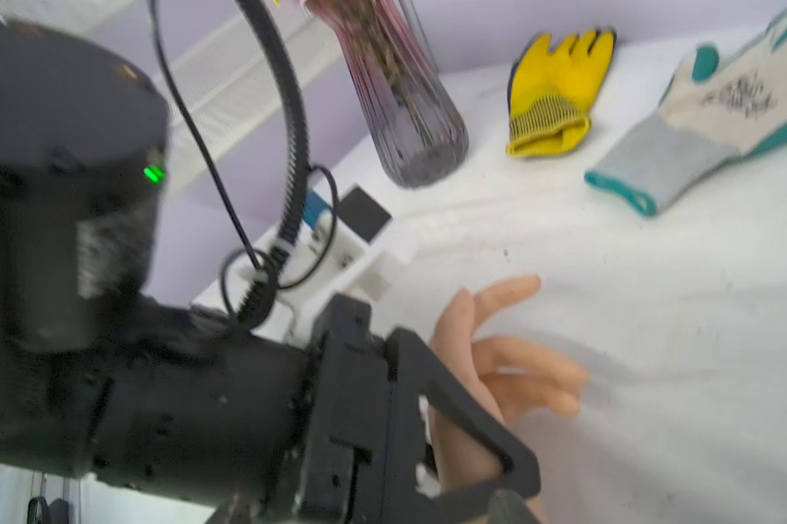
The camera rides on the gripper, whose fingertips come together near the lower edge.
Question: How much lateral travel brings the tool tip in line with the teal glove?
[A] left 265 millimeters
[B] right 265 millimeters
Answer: B

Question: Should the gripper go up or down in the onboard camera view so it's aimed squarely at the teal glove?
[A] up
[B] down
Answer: A

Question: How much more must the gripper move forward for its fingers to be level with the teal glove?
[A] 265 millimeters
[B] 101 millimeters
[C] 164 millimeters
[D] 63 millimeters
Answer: A

